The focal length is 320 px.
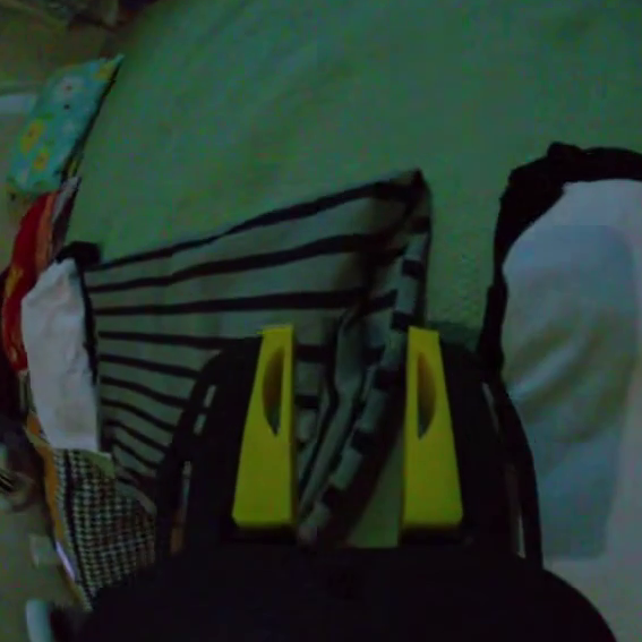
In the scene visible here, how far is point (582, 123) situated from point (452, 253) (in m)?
0.172

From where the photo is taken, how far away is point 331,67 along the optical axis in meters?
0.327

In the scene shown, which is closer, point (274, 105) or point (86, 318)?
point (274, 105)

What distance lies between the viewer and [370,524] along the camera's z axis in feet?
0.838

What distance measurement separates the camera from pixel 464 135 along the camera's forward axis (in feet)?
0.781

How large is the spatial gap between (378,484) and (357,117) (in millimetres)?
365

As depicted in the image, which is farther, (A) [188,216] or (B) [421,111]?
(A) [188,216]

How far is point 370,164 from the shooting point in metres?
0.283

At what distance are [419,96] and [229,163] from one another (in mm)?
248

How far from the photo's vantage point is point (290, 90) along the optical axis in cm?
35.5

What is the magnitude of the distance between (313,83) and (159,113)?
419mm

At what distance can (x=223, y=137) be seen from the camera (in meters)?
0.403

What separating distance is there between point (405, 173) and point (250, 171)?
0.649 ft

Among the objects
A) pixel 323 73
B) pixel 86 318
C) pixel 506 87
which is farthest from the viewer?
pixel 86 318

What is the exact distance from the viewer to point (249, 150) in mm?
370

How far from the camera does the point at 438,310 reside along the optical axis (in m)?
0.239

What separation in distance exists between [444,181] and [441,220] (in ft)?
0.119

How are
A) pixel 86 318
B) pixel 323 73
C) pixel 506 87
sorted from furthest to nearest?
pixel 86 318 > pixel 323 73 > pixel 506 87

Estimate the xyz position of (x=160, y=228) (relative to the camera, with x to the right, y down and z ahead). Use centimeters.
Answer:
(-24.8, -14.3, 44.6)

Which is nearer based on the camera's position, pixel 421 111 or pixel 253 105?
pixel 421 111

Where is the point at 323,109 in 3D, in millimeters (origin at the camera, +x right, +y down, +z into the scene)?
(-3, -244, 322)

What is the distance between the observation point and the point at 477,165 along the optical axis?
0.231m

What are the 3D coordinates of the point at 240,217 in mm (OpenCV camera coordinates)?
(-95, -121, 359)
